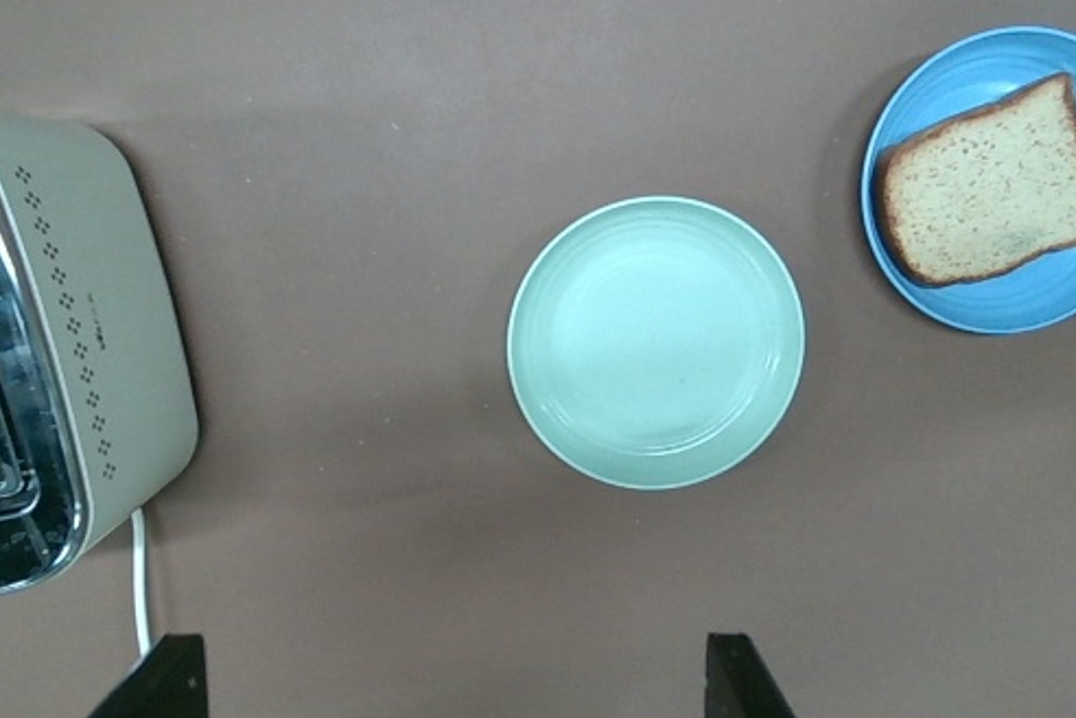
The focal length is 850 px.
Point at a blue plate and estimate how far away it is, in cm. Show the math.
Location: (983, 68)
Opposite edges: (1012, 27), (1012, 331)
Span in pixels = 331 - 27 = 304 px
True span ≈ 20.1 cm
Distance from the camera = focal length · true span / span in pixels = 850 · 20.1 / 304 = 56.2 cm
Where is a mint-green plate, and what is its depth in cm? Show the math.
Location: (659, 333)
Opposite edges: (508, 343), (803, 343)
Span in pixels = 803 - 508 = 295 px
True span ≈ 20.0 cm
Distance from the camera = focal length · true span / span in pixels = 850 · 20.0 / 295 = 57.6 cm
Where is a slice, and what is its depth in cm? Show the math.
Location: (989, 191)
Opposite edges: (963, 114), (1014, 266)
Span in pixels = √((1014 - 963)² + (266 - 114)²) = 160 px
True span ≈ 10.7 cm
Distance from the camera = focal length · true span / span in pixels = 850 · 10.7 / 160 = 56.8 cm
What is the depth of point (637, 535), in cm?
61.4
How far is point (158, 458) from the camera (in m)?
0.517
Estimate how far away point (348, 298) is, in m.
0.584
